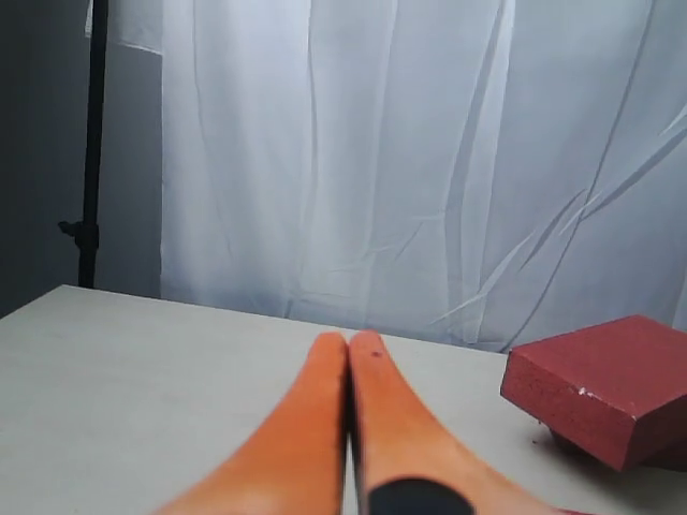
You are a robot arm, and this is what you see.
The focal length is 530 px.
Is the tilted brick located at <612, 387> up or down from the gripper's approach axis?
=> Down
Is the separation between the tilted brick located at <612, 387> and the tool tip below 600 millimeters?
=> Yes
